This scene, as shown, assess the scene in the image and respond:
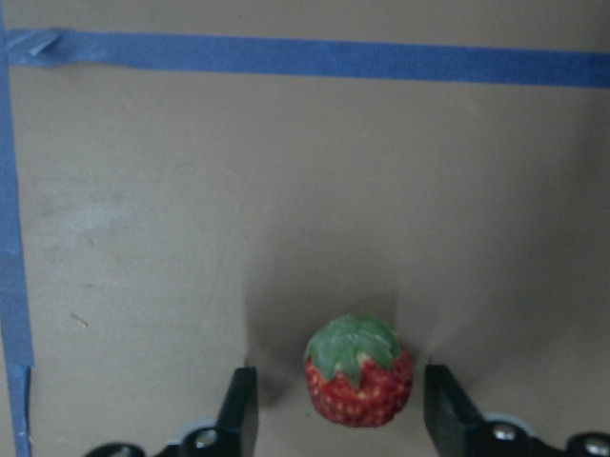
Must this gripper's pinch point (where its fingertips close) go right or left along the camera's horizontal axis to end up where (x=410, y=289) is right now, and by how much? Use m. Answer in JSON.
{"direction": "right", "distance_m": 0.022}

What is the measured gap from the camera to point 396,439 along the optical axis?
0.158 meters

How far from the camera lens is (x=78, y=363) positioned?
0.151 metres

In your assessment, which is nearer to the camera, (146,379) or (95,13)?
(95,13)

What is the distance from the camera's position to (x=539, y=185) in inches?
5.43

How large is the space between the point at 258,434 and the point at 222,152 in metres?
0.099

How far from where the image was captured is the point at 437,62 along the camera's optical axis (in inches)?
5.11

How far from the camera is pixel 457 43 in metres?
0.129

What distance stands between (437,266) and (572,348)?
0.185ft

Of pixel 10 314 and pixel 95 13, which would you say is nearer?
pixel 95 13

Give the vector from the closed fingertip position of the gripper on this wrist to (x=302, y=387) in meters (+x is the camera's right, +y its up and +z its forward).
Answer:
(-0.013, 0.003, -0.007)

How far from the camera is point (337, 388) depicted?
122 millimetres

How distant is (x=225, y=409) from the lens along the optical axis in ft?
0.410

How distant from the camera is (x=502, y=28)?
128 millimetres

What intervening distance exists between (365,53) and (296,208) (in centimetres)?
5.0

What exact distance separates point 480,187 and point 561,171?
25 mm

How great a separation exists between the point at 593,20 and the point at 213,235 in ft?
0.425

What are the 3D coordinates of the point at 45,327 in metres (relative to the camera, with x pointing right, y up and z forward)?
(-0.087, -0.033, 0.148)

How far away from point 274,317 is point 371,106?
74 millimetres

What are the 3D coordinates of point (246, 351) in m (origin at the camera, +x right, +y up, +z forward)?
(-0.020, -0.041, 0.150)

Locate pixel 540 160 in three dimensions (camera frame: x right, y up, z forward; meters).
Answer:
(0.072, 0.022, 0.136)

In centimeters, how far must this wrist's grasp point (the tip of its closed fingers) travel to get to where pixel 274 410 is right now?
2.5

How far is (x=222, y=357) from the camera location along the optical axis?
0.494ft
